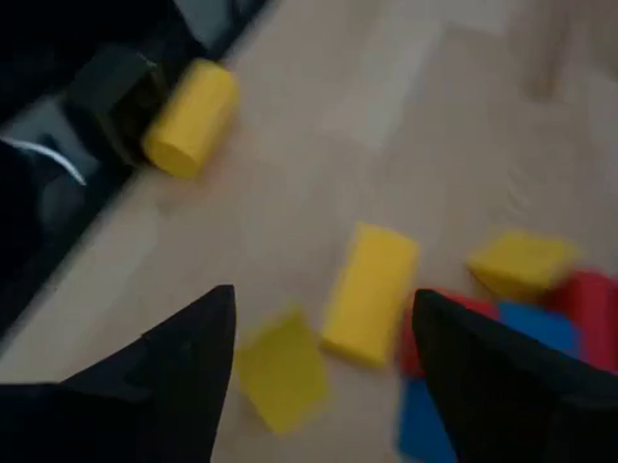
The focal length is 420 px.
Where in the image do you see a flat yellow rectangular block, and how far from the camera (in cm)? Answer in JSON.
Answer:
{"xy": [363, 293], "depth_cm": 18.5}

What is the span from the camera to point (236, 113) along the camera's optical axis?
0.829 ft

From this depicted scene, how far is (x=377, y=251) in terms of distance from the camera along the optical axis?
7.72 inches

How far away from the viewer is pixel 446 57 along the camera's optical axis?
0.935ft

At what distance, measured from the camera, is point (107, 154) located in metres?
0.212

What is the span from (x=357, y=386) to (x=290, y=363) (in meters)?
0.044

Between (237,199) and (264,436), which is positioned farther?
(237,199)

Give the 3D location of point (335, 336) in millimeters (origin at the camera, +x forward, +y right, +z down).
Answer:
(176, 11, 44)

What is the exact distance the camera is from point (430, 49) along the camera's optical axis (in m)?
0.288

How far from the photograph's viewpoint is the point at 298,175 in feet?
0.765

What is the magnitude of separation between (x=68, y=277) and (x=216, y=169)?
9.4cm

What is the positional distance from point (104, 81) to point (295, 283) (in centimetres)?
13.1

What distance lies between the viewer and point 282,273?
20.5cm

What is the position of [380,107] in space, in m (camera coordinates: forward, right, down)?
(0.260, 0.043, -0.076)

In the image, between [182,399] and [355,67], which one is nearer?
[182,399]

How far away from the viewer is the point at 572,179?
0.241 m

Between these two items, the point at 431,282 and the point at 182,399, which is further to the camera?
the point at 431,282
